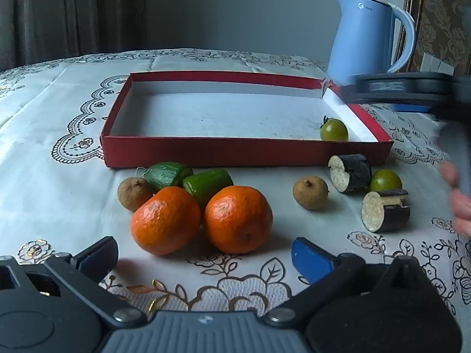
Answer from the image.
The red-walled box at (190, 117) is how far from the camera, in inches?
I'd estimate 12.4 inches.
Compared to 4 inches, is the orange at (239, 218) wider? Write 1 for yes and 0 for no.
0
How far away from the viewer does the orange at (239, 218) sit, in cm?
It's 15.1 centimetres away.
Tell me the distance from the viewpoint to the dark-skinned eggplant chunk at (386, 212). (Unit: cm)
16.8 centimetres or so.
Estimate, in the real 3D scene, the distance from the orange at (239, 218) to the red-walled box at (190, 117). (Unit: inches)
Just about 7.7 inches.
